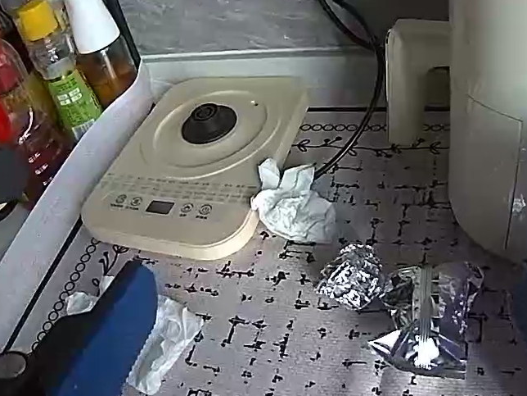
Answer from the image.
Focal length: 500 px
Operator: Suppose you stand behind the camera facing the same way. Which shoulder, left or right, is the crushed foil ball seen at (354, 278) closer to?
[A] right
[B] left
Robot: A
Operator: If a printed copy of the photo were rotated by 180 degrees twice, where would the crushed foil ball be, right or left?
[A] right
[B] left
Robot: A
